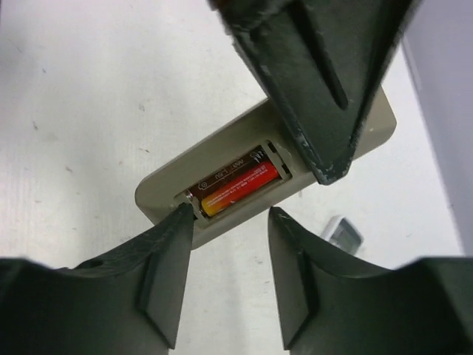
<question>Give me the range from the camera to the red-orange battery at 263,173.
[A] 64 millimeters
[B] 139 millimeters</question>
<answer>[B]</answer>
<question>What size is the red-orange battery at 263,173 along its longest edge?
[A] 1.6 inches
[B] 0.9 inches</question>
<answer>[A]</answer>
